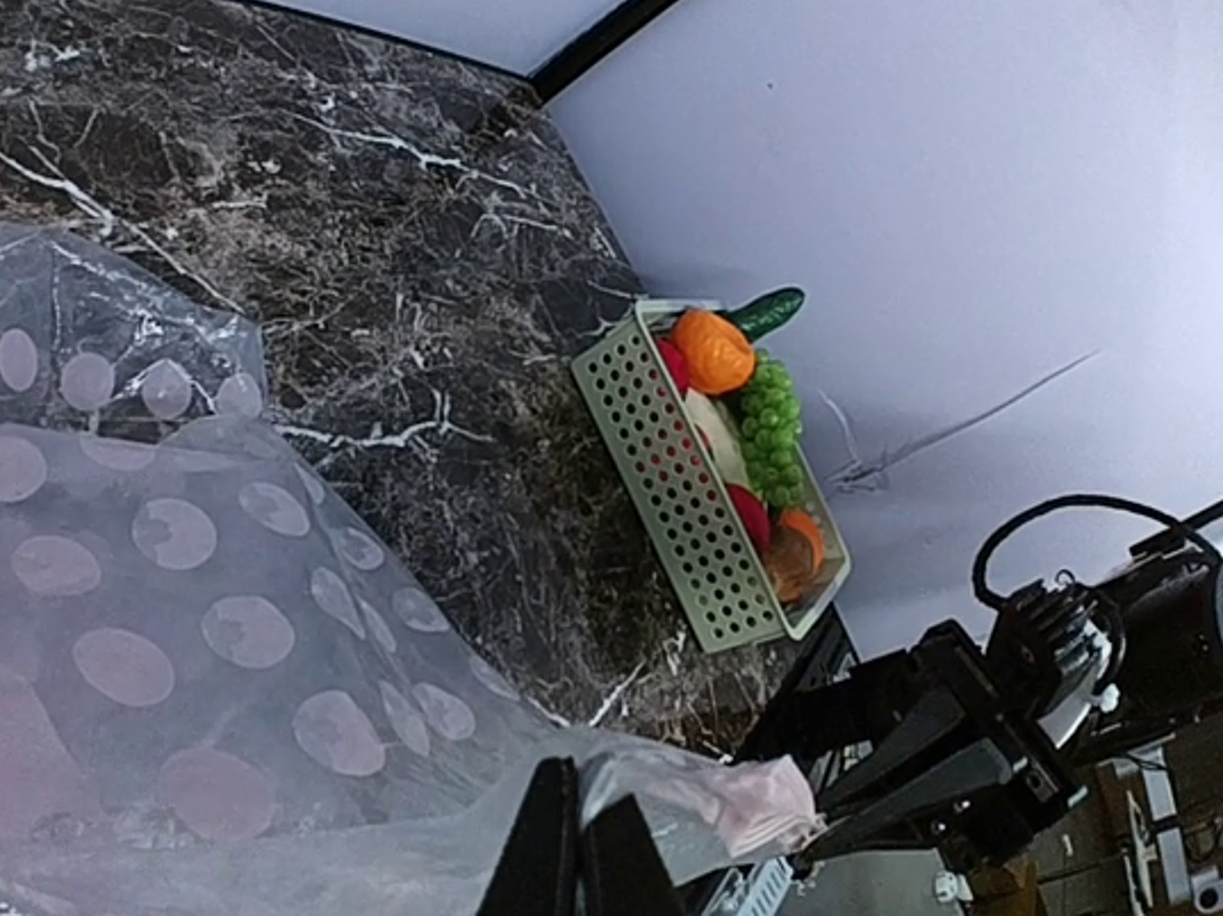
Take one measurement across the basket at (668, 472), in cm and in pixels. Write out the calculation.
Actual span: about 28.5 cm
Edges: (636, 303), (792, 637)
Apparent span = sqrt((792 - 636)^2 + (637 - 303)^2) = 369 px
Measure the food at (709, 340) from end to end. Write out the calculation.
Actual span: about 7.7 cm
Edges: (696, 310), (732, 391)
Apparent span = sqrt((732 - 696)^2 + (391 - 310)^2) = 89 px
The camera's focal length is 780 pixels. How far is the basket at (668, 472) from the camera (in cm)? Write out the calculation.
Depth = focal length * actual span / apparent span = 780 * 28.5 / 369 = 60.2 cm
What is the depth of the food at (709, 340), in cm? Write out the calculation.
Depth = focal length * actual span / apparent span = 780 * 7.7 / 89 = 67.5 cm
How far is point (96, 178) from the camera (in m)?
0.370
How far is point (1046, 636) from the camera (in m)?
0.207
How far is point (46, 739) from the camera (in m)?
0.219
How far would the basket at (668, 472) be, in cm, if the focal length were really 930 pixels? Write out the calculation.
Depth = focal length * actual span / apparent span = 930 * 28.5 / 369 = 71.8 cm
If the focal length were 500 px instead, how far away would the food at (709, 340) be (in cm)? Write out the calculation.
Depth = focal length * actual span / apparent span = 500 * 7.7 / 89 = 43.3 cm
